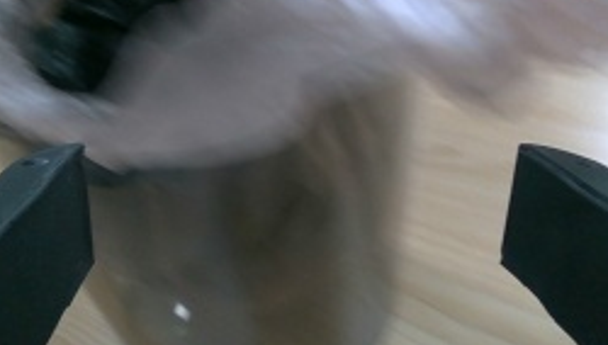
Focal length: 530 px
Give me the range from the camera to pixel <69, 280>.
A) 12.5 centimetres B) 8.5 centimetres
-> B)
Give me the range from the camera to pixel <587, 190>.
A) 8.4 centimetres B) 15.1 centimetres C) 2.6 centimetres D) 4.7 centimetres
-> A)
Give me the range from the camera to pixel <198, 246>.
A) 16.0 centimetres B) 29.8 centimetres C) 55.4 centimetres D) 8.6 centimetres
-> A)
Give me the range from the camera to pixel <241, 246>.
A) 16.2 centimetres B) 8.4 centimetres
-> A)
